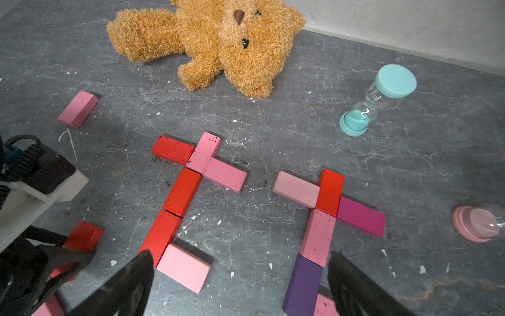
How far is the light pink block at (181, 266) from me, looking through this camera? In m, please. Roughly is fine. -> 0.22 m
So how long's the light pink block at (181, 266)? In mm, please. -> 60 mm
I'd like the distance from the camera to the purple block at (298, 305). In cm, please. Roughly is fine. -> 20 cm
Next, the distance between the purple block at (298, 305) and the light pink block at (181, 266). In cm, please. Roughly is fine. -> 14 cm
